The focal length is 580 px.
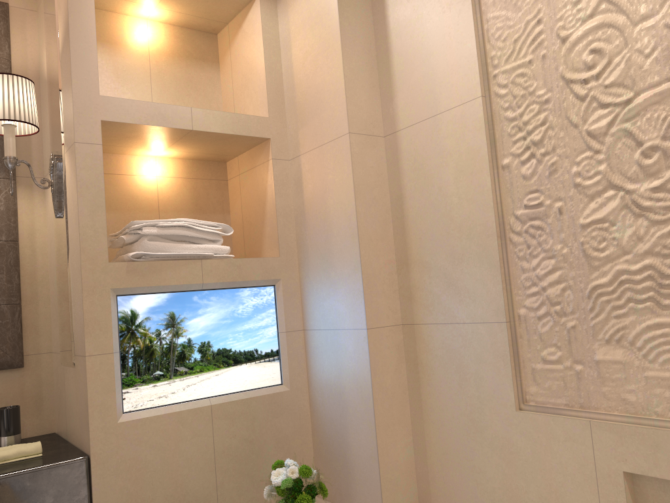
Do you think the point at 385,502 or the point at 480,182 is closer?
the point at 480,182

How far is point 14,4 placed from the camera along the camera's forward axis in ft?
7.07

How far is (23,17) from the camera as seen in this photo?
2.16 m

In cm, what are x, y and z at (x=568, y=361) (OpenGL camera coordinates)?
(59, -28, -147)

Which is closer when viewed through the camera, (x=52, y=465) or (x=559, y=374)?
(x=559, y=374)

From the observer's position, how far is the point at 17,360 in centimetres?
199

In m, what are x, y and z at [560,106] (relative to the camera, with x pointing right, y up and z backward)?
(0.57, 0.37, -1.48)

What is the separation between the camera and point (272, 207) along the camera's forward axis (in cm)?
216

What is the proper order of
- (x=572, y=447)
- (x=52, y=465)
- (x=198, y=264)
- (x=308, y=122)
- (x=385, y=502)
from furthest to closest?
1. (x=308, y=122)
2. (x=198, y=264)
3. (x=385, y=502)
4. (x=52, y=465)
5. (x=572, y=447)

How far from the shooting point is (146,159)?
2.25 meters

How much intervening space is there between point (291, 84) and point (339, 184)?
497mm

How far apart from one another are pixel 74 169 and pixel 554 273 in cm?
142

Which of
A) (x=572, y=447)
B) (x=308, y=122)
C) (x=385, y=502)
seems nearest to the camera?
(x=572, y=447)

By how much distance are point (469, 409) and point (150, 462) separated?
977 millimetres

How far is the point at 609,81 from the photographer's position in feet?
4.50

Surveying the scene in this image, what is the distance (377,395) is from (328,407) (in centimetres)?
26

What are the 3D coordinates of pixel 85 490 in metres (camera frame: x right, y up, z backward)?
(-0.71, -0.68, -1.65)

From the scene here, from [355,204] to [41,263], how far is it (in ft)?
3.84

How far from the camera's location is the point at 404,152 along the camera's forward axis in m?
1.91

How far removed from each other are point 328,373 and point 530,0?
1.31 m

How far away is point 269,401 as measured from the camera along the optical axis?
2030 millimetres

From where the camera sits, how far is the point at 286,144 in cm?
220

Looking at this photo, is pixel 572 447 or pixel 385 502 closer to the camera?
pixel 572 447
